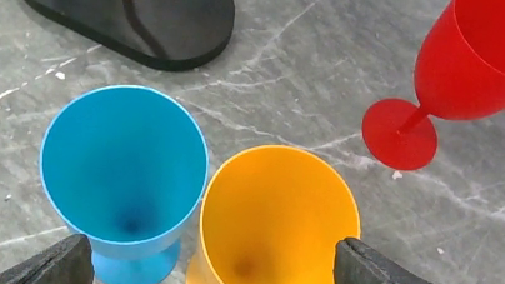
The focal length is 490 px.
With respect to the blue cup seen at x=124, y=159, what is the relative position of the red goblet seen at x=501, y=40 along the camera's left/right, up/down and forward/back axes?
Right by 26.4 cm, up by 8.9 cm, forward by 4.8 cm.
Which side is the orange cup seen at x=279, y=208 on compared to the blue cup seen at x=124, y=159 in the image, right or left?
Right.
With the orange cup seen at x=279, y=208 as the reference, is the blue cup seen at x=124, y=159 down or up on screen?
Up.
